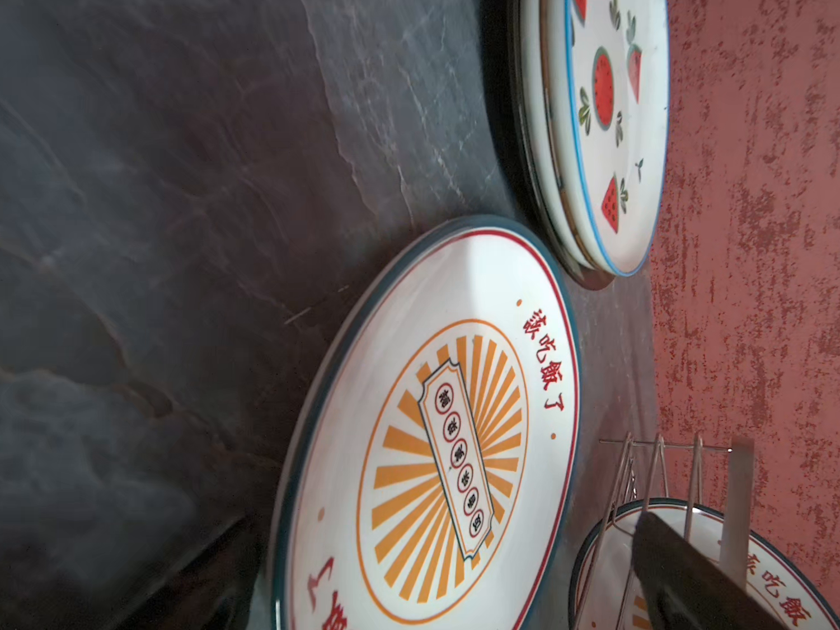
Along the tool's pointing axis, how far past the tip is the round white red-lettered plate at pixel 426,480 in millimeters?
50
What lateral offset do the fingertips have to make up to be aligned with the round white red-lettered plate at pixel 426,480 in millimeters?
left 7
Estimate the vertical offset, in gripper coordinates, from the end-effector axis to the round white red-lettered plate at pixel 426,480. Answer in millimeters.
down 37
